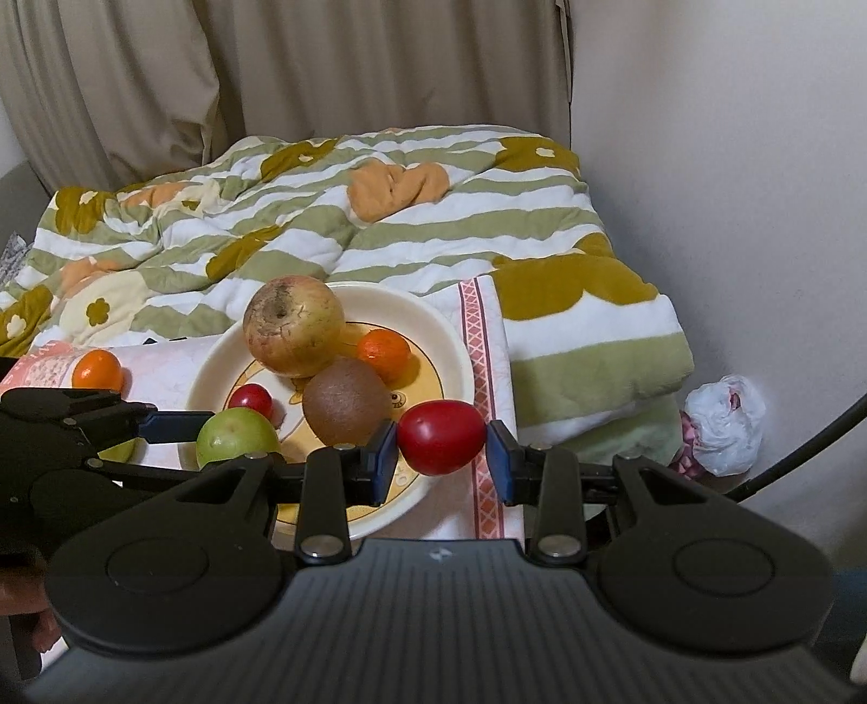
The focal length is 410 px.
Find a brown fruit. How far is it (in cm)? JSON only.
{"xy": [344, 402], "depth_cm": 22.1}
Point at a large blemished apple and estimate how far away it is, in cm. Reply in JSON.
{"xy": [293, 319], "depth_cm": 24.5}
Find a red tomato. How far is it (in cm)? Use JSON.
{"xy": [440, 436], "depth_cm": 13.0}
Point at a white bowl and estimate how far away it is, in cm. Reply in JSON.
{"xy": [371, 304], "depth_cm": 30.4}
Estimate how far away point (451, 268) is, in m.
0.570
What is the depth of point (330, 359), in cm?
26.4
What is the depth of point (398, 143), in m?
1.044
